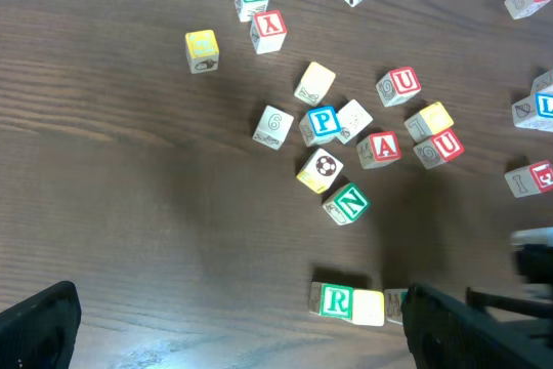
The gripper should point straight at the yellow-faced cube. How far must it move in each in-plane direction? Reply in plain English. The end effector points straight at the yellow-faced cube after shifting 0.119 m right and 0.160 m down.
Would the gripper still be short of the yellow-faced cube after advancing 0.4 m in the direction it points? no
